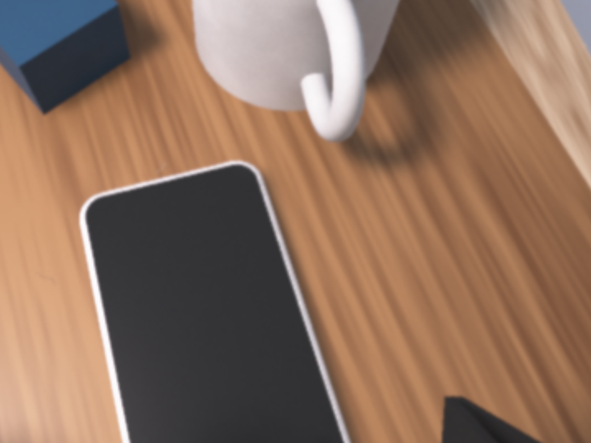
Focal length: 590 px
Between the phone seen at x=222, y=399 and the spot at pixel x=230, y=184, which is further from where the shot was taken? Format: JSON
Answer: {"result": "spot at pixel x=230, y=184"}
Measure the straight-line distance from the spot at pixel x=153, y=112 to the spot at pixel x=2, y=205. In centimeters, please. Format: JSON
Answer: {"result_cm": 7.1}
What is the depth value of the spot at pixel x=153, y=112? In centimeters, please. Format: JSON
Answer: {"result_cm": 24.0}
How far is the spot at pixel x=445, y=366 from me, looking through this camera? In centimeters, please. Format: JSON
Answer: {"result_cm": 21.1}
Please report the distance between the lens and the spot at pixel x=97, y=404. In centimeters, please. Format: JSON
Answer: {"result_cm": 19.2}
